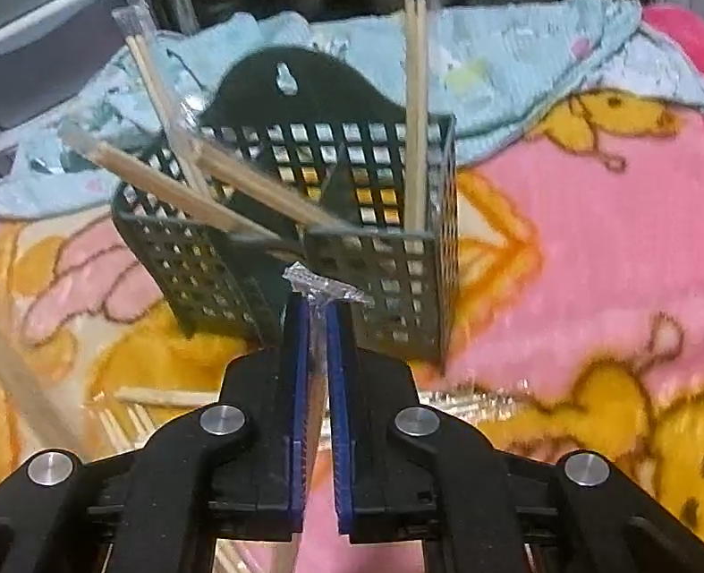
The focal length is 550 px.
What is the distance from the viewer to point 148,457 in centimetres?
7.3

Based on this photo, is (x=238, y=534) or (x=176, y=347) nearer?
(x=238, y=534)

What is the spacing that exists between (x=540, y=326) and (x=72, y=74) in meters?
0.76

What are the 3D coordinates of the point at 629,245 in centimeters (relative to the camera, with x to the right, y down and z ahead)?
(18.5, -2.0, 33.3)

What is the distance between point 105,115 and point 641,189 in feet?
1.75

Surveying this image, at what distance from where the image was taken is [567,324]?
0.990ft

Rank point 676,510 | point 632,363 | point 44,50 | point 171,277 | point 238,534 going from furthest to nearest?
point 44,50, point 171,277, point 632,363, point 676,510, point 238,534

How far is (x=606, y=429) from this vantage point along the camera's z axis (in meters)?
0.26

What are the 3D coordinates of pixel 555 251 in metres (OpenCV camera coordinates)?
(0.133, -0.019, 0.345)

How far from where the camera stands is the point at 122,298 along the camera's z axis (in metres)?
0.39

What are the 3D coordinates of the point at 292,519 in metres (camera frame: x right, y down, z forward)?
(-0.008, 0.033, 0.072)

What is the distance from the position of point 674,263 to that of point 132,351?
0.36 meters

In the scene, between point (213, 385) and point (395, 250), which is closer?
point (395, 250)

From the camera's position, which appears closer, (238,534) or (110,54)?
(238,534)

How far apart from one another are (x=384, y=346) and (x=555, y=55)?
1.101 ft

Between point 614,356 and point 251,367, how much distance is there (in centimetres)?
24.6

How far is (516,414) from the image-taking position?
28.1 cm

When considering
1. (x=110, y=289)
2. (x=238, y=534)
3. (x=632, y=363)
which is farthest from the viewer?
(x=110, y=289)

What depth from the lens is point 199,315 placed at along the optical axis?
0.34 m

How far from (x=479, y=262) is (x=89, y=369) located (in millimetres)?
273

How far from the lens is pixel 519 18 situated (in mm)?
553

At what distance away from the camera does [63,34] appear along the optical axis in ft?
2.20

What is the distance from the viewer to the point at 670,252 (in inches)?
12.64
